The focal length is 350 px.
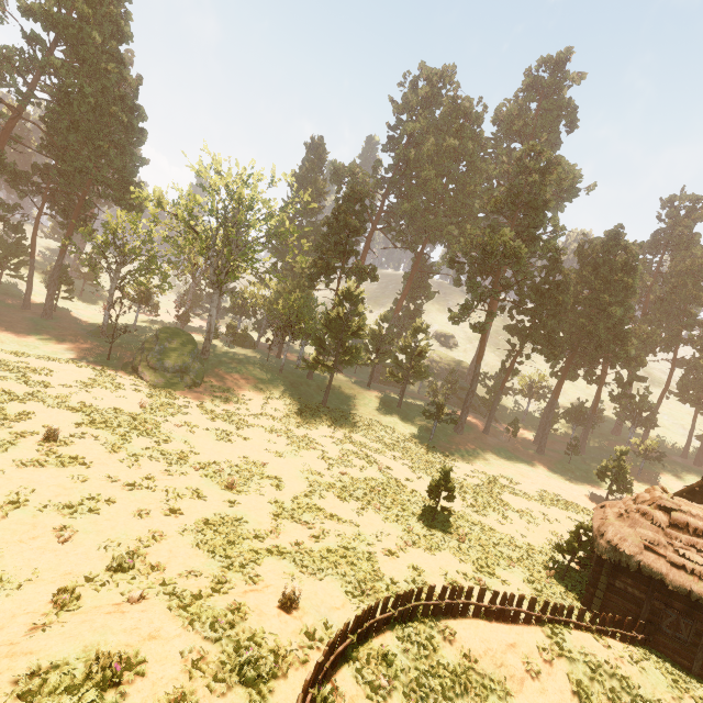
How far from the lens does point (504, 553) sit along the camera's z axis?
1998cm

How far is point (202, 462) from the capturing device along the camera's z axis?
67.8 feet

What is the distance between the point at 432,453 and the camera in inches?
1428

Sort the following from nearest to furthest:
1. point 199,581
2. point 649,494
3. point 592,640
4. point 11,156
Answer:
point 199,581 → point 592,640 → point 649,494 → point 11,156

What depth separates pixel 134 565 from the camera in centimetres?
1159

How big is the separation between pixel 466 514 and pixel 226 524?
1597cm

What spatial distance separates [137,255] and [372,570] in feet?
125

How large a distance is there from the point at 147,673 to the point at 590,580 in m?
19.6

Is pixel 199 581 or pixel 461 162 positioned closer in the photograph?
pixel 199 581

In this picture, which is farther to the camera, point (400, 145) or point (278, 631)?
point (400, 145)

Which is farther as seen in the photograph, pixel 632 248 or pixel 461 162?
pixel 461 162

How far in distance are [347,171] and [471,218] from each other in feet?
71.7

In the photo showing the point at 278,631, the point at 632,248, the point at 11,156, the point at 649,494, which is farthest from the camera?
the point at 11,156

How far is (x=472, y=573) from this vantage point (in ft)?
56.0

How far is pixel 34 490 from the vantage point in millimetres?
13617

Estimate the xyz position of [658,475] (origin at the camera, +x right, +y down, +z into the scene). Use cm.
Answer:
(4209, 1694, 4819)

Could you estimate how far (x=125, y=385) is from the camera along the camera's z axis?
2873cm

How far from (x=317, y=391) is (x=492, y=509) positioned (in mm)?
23306

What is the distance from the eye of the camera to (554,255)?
41.4m

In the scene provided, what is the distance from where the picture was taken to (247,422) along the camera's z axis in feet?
98.4

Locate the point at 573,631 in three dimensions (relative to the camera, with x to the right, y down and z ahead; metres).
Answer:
(9.45, 11.88, 14.94)

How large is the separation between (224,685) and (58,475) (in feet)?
39.9

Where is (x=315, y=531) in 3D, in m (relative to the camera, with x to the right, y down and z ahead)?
(-1.74, 8.74, 17.11)
